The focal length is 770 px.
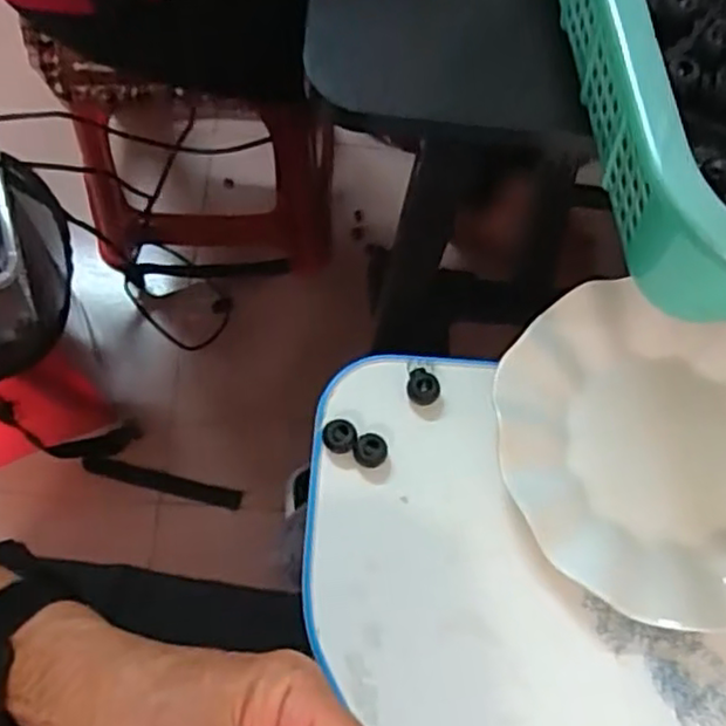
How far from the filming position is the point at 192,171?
3.961 ft

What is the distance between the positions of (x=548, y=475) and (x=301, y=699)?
0.600ft

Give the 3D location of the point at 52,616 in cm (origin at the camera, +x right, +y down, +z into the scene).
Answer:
(-12.0, 9.8, 29.6)

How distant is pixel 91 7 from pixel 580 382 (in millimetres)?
500

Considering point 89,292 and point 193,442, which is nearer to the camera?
point 193,442

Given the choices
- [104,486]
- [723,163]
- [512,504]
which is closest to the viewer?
[723,163]

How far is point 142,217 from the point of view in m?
1.025

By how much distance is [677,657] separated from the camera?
1.235 ft

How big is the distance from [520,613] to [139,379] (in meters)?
0.950

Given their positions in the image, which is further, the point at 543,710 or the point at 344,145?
the point at 344,145

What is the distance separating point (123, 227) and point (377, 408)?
2.375 ft

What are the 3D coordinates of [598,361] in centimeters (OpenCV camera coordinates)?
(12.9, -0.1, 42.1)

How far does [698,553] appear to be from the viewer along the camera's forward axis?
389 mm

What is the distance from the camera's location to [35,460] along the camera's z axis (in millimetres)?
1005

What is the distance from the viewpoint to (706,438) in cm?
41.6

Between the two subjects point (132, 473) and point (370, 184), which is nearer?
point (132, 473)

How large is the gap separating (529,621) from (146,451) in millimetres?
772

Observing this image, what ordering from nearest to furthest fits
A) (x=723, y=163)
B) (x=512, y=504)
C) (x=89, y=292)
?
1. (x=723, y=163)
2. (x=512, y=504)
3. (x=89, y=292)

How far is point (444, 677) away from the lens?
365 millimetres

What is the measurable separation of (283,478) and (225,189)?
0.494m

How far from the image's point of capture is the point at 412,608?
372 mm

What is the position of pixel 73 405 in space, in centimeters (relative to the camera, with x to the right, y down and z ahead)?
(-37.0, 5.5, 98.0)

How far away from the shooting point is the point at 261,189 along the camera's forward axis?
1.233m
